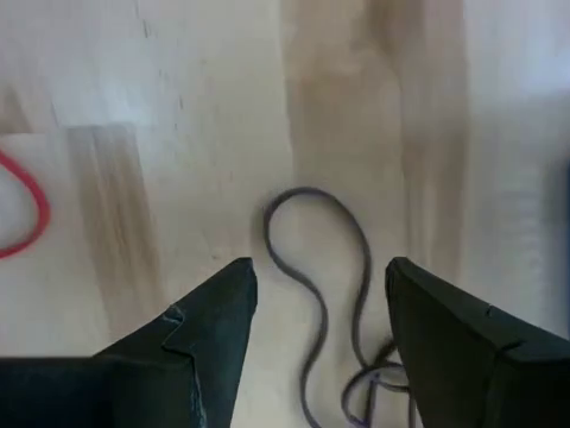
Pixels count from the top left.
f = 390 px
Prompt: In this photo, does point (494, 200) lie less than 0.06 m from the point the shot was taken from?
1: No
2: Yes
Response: 1: No

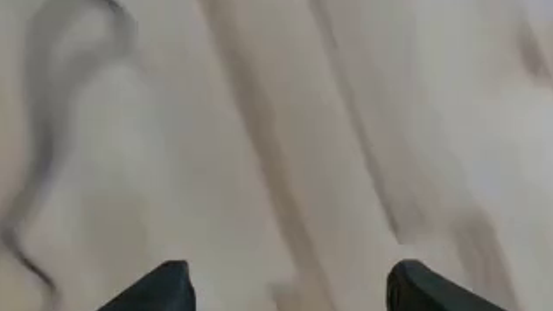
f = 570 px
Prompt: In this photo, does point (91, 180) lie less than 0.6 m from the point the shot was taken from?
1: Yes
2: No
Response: 1: Yes

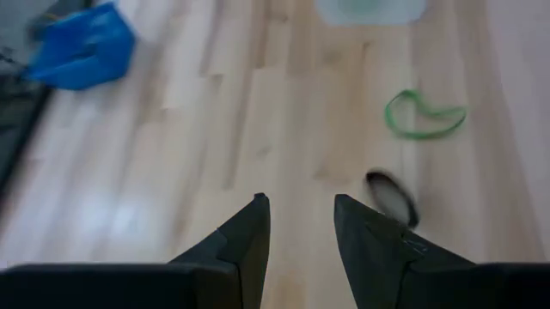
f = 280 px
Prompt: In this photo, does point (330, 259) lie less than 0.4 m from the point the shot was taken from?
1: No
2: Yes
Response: 2: Yes

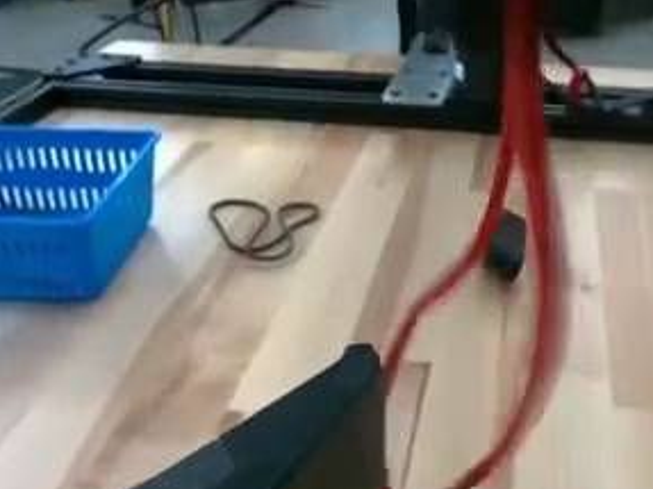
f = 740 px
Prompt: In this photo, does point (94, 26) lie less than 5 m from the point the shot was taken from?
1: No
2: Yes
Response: 2: Yes

